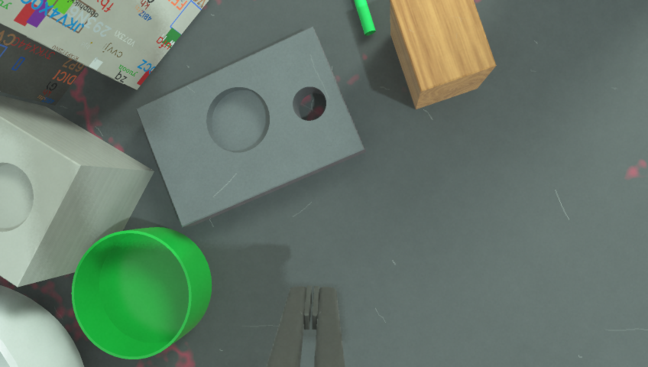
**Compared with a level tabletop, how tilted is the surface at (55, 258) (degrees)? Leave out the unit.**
90

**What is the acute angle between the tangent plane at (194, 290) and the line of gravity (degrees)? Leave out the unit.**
1

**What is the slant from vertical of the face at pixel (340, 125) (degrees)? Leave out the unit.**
90

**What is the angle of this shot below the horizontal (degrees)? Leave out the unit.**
82

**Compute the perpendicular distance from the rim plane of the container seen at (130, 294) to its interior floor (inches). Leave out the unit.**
0.7

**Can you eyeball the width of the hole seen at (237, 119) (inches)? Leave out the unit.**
1.1

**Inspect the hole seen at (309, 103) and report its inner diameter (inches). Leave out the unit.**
0.6

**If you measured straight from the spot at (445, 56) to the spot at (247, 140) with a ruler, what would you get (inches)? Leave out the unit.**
3.5

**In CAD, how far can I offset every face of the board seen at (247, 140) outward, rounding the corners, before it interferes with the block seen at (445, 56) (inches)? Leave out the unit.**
1.0

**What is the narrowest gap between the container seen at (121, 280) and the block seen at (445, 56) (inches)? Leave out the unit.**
4.4

